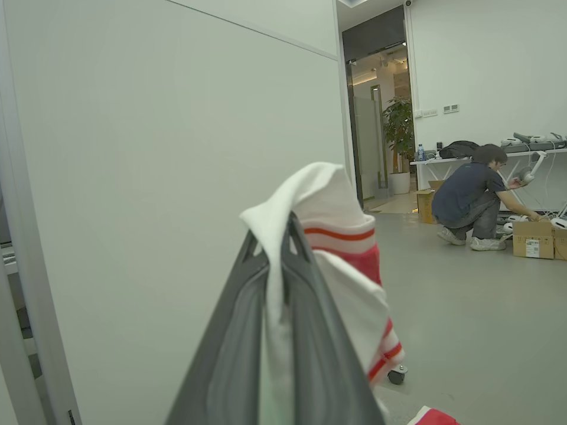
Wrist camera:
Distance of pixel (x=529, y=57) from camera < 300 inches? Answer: Yes.
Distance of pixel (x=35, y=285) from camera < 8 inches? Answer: No.
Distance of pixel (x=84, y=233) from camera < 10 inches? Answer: No.
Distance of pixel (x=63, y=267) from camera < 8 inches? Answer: No.
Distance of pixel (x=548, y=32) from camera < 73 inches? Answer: No.
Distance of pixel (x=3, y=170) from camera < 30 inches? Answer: Yes.
